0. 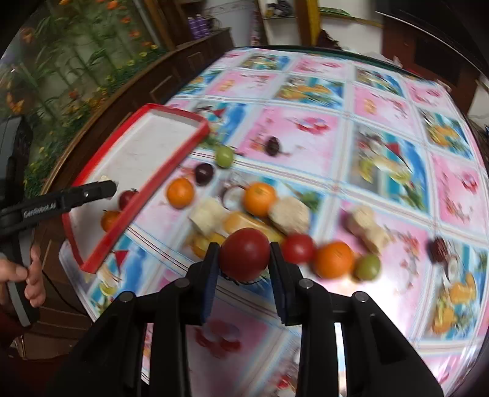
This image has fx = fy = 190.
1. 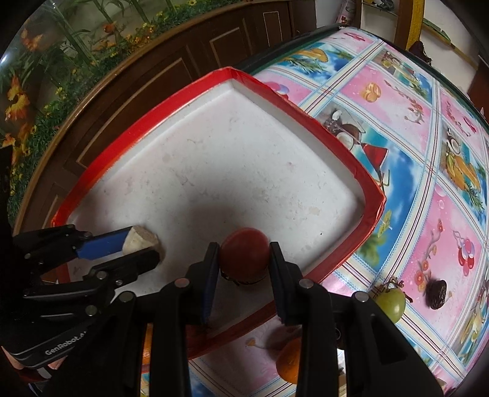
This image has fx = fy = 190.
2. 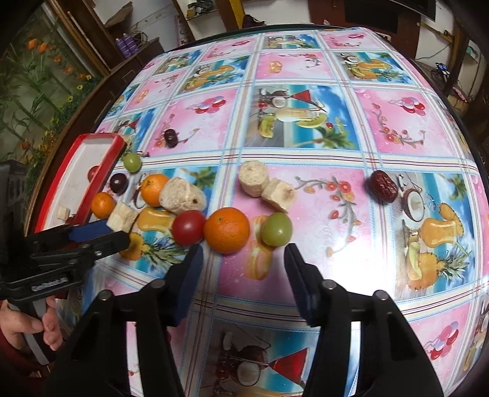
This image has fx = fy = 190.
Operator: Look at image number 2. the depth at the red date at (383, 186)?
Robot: Around 12.4 centimeters.
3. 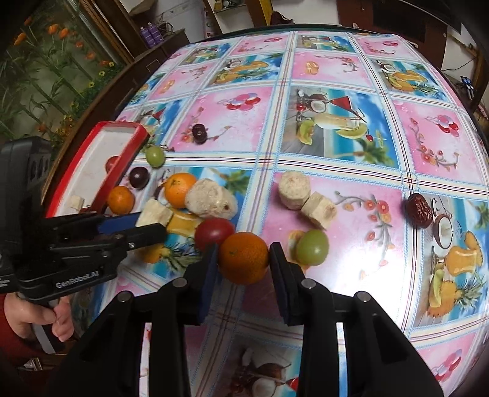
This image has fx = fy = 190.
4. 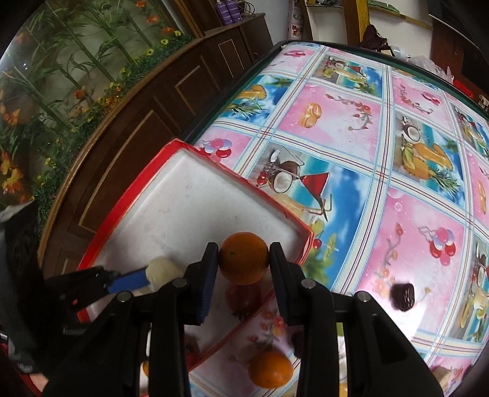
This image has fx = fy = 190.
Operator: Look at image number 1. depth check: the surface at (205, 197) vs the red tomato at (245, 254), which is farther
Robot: The more distant is the surface at (205, 197).
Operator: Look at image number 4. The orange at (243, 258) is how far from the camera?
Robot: It's about 11.1 centimeters away.
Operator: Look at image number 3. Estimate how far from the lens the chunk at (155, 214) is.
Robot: Around 16.4 centimeters.
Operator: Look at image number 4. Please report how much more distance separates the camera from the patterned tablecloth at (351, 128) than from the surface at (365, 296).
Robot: That's about 13.3 centimeters.
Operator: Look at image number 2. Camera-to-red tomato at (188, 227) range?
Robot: Estimated at 14.2 centimeters.
